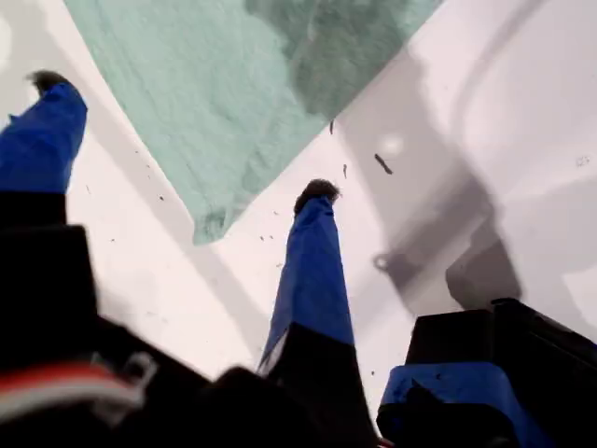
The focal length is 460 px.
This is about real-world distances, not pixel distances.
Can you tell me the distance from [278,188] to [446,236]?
0.356 feet

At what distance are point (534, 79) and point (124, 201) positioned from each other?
29.2cm

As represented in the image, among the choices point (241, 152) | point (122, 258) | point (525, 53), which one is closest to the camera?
point (525, 53)

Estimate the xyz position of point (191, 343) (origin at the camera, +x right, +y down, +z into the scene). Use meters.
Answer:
(-0.090, 0.104, 0.402)

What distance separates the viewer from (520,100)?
0.738ft

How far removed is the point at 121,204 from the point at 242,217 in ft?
0.37

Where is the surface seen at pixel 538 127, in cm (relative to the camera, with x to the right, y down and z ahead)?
(12.0, -4.8, 22.7)

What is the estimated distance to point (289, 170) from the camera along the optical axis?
0.29 m

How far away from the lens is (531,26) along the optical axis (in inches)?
8.27

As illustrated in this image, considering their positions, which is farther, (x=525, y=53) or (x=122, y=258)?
(x=122, y=258)

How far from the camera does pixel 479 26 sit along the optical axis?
0.714ft

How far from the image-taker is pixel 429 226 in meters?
0.27

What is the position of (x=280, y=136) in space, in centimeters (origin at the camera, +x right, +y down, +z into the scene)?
(-0.9, -5.3, 27.5)

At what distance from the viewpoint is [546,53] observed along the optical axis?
8.37 inches

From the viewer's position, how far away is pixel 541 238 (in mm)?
249

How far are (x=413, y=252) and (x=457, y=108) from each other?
3.52 inches

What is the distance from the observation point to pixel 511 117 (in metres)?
0.23

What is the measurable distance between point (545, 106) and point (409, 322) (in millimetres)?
153

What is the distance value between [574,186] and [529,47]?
7.3 cm

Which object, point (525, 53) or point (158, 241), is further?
point (158, 241)

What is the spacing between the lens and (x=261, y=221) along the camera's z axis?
0.32 meters

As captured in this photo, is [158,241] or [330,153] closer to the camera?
[330,153]

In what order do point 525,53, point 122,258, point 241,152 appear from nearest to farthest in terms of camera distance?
point 525,53 < point 241,152 < point 122,258
